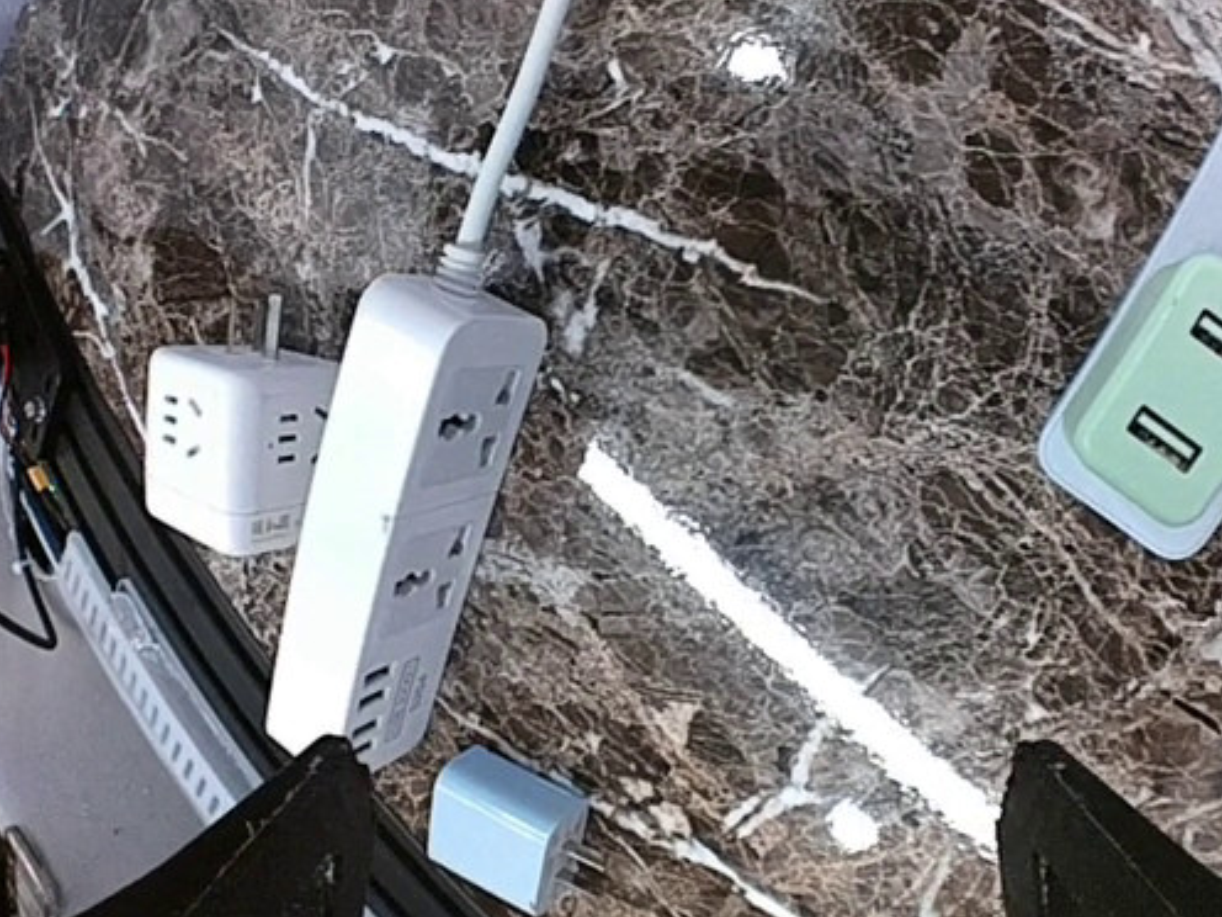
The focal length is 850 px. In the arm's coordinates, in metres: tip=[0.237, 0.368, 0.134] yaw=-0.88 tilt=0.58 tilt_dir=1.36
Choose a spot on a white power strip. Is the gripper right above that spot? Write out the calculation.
White power strip: pixel (402, 516)
Spot straight below the gripper: (874, 568)
Error right in the image ≈ -0.112 m
Error up in the image ≈ 0.014 m
Image right, in the arm's axes = (cos(yaw), sin(yaw)) = (cos(-0.88), sin(-0.88)) = (0.637, -0.771)
Image up, in the arm's axes = (-sin(yaw), cos(yaw)) = (0.771, 0.637)
Move = error right * image right + error up * image up = -0.112 * (0.637, -0.771) + 0.014 * (0.771, 0.637) = (-0.061, 0.095) m
New position = tip + move = (0.237, 0.368) + (-0.061, 0.095) = (0.176, 0.463) m
Length of the move = sqrt((-0.061)^2 + 0.095^2) = 0.113 m
Lined up (within 0.02 m)? 0.113 >= 0.02, so no
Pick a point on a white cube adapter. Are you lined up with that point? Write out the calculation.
White cube adapter: pixel (222, 444)
Spot straight below the gripper: (874, 568)
Error right in the image ≈ -0.175 m
Error up in the image ≈ 0.030 m
Image right, in the arm's axes = (cos(yaw), sin(yaw)) = (cos(-0.88), sin(-0.88)) = (0.637, -0.771)
Image up, in the arm's axes = (-sin(yaw), cos(yaw)) = (0.771, 0.637)
Move = error right * image right + error up * image up = -0.175 * (0.637, -0.771) + 0.030 * (0.771, 0.637) = (-0.088, 0.154) m
New position = tip + move = (0.237, 0.368) + (-0.088, 0.154) = (0.149, 0.522) m
Length of the move = sqrt((-0.088)^2 + 0.154^2) = 0.177 m
Lined up (within 0.02 m)? 0.177 >= 0.02, so no
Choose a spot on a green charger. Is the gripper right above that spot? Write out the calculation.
Green charger: pixel (1178, 390)
Spot straight below the gripper: (874, 568)
Error right in the image ≈ 0.061 m
Error up in the image ≈ 0.047 m
Image right, in the arm's axes = (cos(yaw), sin(yaw)) = (cos(-0.88), sin(-0.88)) = (0.637, -0.771)
Image up, in the arm's axes = (-sin(yaw), cos(yaw)) = (0.771, 0.637)
Move = error right * image right + error up * image up = 0.061 * (0.637, -0.771) + 0.047 * (0.771, 0.637) = (0.075, -0.017) m
New position = tip + move = (0.237, 0.368) + (0.075, -0.017) = (0.312, 0.351) m
Length of the move = sqrt(0.075^2 + (-0.017)^2) = 0.077 m
Lined up (within 0.02 m)? 0.077 >= 0.02, so no
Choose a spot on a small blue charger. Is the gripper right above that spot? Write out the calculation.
Small blue charger: pixel (508, 829)
Spot straight below the gripper: (874, 568)
Error right in the image ≈ -0.100 m
Error up in the image ≈ -0.085 m
Image right, in the arm's axes = (cos(yaw), sin(yaw)) = (cos(-0.88), sin(-0.88)) = (0.637, -0.771)
Image up, in the arm's axes = (-sin(yaw), cos(yaw)) = (0.771, 0.637)
Move = error right * image right + error up * image up = -0.100 * (0.637, -0.771) + (-0.085) * (0.771, 0.637) = (-0.129, 0.023) m
New position = tip + move = (0.237, 0.368) + (-0.129, 0.023) = (0.108, 0.391) m
Length of the move = sqrt((-0.129)^2 + 0.023^2) = 0.131 m
Lined up (within 0.02 m)? 0.131 >= 0.02, so no
